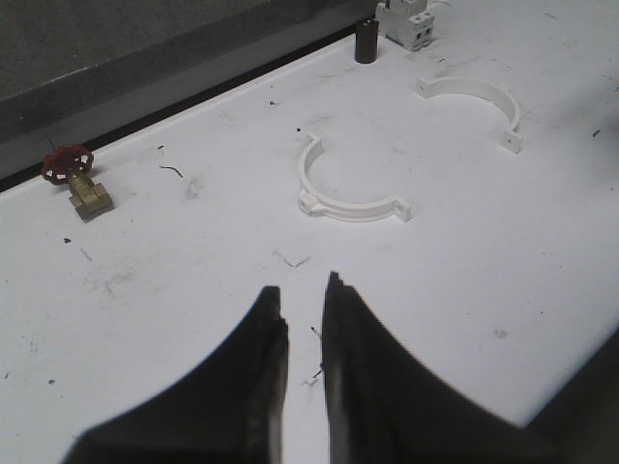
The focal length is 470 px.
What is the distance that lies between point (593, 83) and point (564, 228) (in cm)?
25.6

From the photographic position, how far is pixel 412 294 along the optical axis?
1.332ft

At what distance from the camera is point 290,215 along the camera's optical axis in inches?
18.59

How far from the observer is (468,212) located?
464 mm

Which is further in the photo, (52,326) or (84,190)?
(84,190)

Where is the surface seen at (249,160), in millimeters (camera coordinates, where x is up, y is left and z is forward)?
(55, 68, 529)

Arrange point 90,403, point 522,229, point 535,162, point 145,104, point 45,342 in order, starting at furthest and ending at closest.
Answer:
1. point 145,104
2. point 535,162
3. point 522,229
4. point 45,342
5. point 90,403

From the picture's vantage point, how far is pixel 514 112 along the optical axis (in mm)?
548

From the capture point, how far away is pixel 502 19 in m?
0.71

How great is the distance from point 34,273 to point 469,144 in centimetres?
45.9

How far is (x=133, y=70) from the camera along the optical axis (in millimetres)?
521

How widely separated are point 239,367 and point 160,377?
321 millimetres

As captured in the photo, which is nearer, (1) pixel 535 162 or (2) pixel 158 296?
(2) pixel 158 296

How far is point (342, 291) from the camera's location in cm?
12.1

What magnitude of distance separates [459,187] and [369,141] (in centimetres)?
11.4

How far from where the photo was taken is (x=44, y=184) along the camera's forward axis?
20.29 inches

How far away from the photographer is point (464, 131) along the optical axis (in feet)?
1.79

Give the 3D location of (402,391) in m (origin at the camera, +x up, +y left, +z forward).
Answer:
(-0.028, -0.015, 0.075)

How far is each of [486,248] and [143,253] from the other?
0.32 metres

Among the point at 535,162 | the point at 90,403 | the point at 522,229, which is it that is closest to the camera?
the point at 90,403

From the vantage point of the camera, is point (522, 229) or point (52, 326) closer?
point (52, 326)

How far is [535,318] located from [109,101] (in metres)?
0.48

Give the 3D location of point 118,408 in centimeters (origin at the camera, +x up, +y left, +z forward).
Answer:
(-14.6, 14.2, 35.3)
